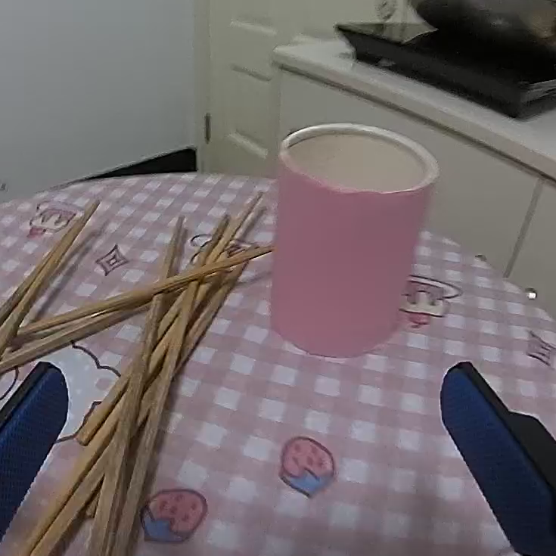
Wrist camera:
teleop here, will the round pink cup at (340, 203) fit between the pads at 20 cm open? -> yes
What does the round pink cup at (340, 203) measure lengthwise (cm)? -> 13.3
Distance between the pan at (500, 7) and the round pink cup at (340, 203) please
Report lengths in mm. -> 423
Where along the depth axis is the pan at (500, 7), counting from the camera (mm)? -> 437
